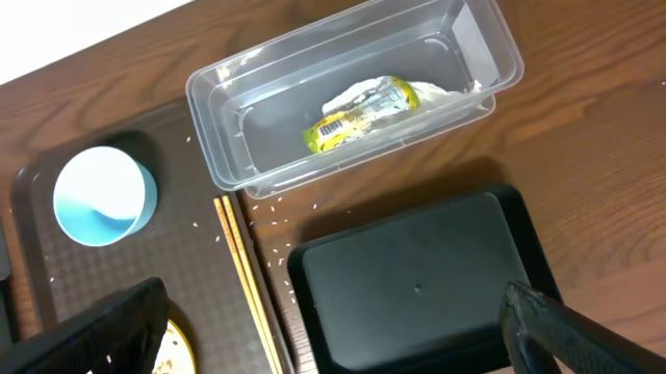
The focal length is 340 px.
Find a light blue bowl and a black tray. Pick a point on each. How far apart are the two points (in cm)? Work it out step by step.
Light blue bowl: pixel (105, 192), depth ≈ 44.4 cm
Black tray: pixel (174, 250), depth ≈ 43.3 cm
Gap across the image ≈ 12.2 cm
Depth gap = 44.4 - 43.3 = 1.1 cm
Distance = √(gap across the image² + depth gap²) = √(12.2² + 1.1²) = 12.2 cm
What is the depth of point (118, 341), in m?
0.07
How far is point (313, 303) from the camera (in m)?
0.40
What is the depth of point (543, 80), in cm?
40.8
